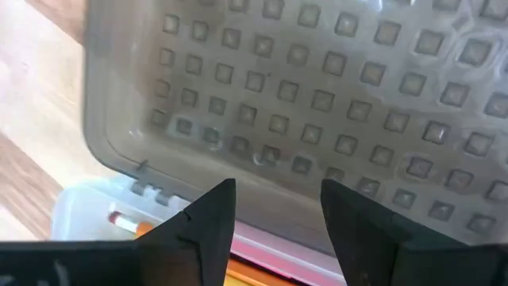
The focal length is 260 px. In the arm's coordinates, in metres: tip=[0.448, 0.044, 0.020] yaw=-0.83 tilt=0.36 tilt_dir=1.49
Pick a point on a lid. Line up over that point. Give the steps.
Lid: at (286, 151)
Where the gripper would land: (287, 173)
Gap right in the image ≈ -0.001 m
Gap up in the image ≈ 0.012 m
Image right, in the arm's axes = (cos(yaw), sin(yaw)) = (cos(-0.83), sin(-0.83)) = (0.675, -0.738)
Image up, in the arm's axes = (-sin(yaw), cos(yaw)) = (0.738, 0.675)
Move = gap right · image right + gap up · image up = -0.001 · (0.675, -0.738) + 0.012 · (0.738, 0.675) = (0.008, 0.009) m
Target = tip + move = (0.448, 0.044) + (0.008, 0.009) = (0.456, 0.053) m
Distance to move = √(0.008² + 0.009²) = 0.012 m
Lined up already (within 0.02 m)? 0.012 < 0.02, so yes
